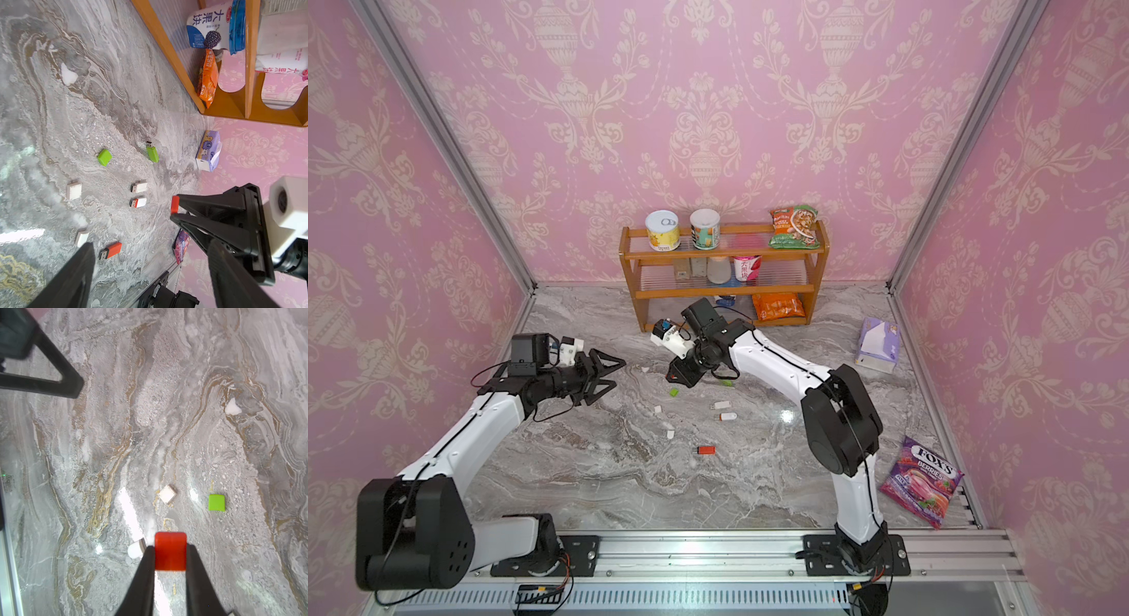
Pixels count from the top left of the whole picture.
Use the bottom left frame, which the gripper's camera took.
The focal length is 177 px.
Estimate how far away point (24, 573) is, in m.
0.268
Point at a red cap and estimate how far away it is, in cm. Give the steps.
Pixel: (170, 547)
Endpoints: (155, 551), (185, 551)
Size in the image = 185 - 155 = 30 px
Physical size: about 1.6 cm
Depth = focal length * physical size / size in the image = 177 * 1.6 / 30 = 9.4 cm
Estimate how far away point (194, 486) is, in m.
0.219
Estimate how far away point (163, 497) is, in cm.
22.0
